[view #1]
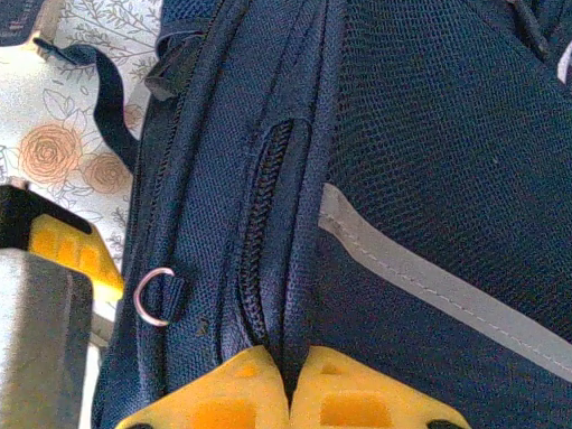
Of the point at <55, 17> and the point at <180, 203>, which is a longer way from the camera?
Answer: Farther: the point at <55, 17>
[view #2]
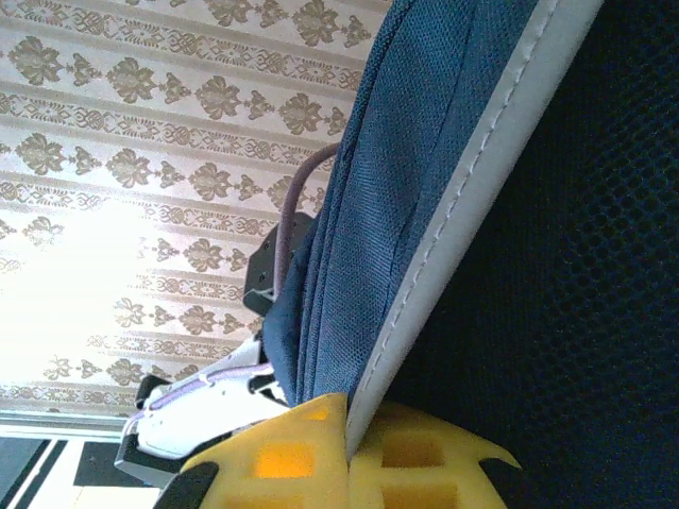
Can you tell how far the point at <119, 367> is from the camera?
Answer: Somewhere near 84.6 cm.
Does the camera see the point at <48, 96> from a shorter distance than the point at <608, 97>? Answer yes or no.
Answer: no
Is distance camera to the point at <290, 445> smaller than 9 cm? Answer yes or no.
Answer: yes
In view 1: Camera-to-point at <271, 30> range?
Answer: It's about 12.0 cm away.
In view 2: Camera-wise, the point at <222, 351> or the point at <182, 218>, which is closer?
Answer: The point at <182, 218>.
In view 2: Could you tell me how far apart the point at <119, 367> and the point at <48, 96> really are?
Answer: It comes to 52.0 cm.
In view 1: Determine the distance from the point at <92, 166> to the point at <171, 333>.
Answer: They're about 21.0 cm apart.
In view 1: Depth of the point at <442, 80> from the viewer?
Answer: Estimated at 14.8 cm.
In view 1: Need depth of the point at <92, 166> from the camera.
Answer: Looks like 28.0 cm.
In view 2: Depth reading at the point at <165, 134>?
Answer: Somewhere near 68.8 cm.
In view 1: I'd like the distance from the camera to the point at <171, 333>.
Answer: The camera is 10.4 cm from the point at <171, 333>.
